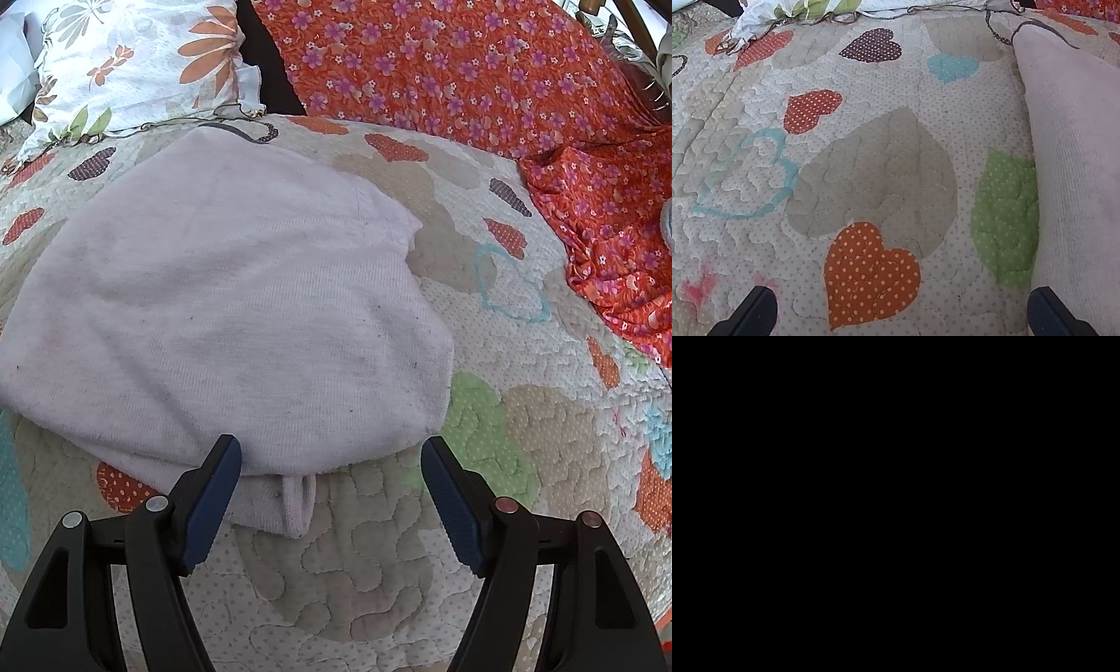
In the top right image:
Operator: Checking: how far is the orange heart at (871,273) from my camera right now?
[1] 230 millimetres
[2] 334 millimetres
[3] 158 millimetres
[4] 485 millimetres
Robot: 3
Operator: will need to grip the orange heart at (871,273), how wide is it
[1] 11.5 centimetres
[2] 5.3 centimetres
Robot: 2
